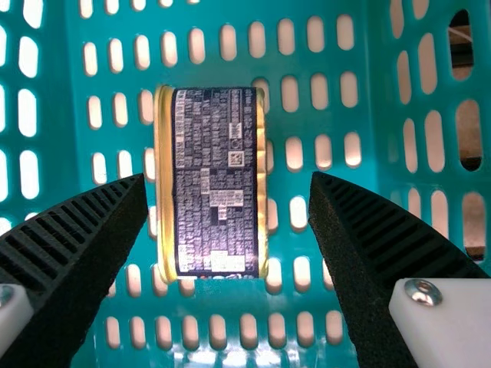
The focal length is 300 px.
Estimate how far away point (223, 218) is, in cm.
13.7
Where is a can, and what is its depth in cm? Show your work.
Location: (217, 184)
Edges: (208, 88), (212, 276)
Size in pixels = √((212 − 208)² + (276 − 88)²) = 188 px
Actual size ≈ 8.8 cm
Depth = focal length × actual size ÷ size in pixels = 300 × 8.8 ÷ 188 = 14.0 cm
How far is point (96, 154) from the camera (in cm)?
19.8
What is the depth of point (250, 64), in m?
0.19
